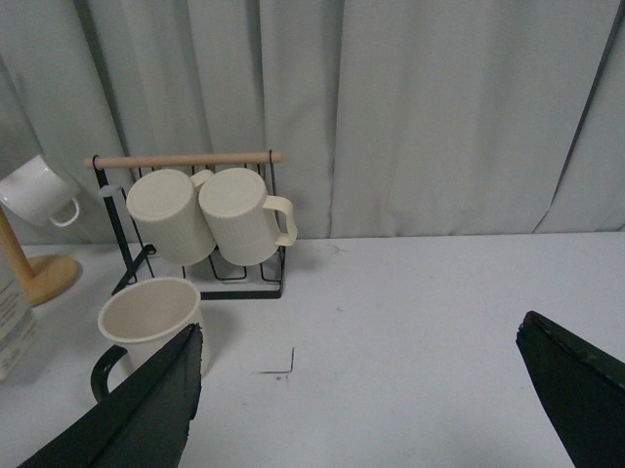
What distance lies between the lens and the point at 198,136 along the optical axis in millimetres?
525

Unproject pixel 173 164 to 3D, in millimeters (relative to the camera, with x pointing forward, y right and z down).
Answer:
(477, -172, -92)

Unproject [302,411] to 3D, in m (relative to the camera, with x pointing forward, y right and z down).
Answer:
(0.369, -0.010, 0.165)

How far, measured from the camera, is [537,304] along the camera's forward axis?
19.41 inches

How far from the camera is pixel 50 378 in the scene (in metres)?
0.408

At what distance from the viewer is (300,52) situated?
0.459m

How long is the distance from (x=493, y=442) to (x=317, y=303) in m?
0.243

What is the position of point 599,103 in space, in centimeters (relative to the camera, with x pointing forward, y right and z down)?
(48.5, 36.0, -17.0)

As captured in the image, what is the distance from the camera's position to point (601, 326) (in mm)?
460

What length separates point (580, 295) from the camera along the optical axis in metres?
0.506

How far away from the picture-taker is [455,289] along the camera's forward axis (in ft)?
1.718

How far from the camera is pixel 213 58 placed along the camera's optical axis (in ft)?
1.499

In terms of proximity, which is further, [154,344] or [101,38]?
[101,38]

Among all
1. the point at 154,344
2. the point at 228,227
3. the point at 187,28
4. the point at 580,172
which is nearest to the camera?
the point at 154,344

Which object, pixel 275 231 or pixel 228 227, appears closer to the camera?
pixel 228 227

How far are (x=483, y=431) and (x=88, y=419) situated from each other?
36.9 cm

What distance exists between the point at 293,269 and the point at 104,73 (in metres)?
0.359

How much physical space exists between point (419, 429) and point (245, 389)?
0.171 metres

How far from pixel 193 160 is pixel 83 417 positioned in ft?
1.444

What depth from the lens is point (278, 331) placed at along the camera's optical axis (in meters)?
0.461

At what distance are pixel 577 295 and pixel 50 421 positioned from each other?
24.45 inches

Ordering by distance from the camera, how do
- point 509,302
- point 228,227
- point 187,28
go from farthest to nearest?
point 509,302 > point 187,28 > point 228,227

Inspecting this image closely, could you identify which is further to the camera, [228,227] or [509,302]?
[509,302]
